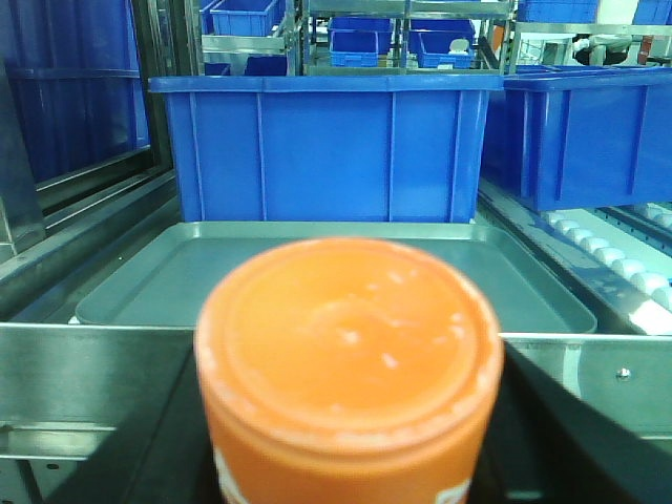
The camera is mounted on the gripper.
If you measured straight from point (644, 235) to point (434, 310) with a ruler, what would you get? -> 75.1 cm
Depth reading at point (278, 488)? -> 7.0 cm
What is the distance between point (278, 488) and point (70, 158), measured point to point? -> 91.2 cm
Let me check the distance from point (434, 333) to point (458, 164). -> 49.2 cm
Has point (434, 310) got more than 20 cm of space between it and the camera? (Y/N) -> N
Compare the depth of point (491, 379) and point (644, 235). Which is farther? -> Point (644, 235)
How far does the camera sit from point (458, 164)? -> 55.1 cm
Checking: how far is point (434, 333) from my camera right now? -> 8.1 cm
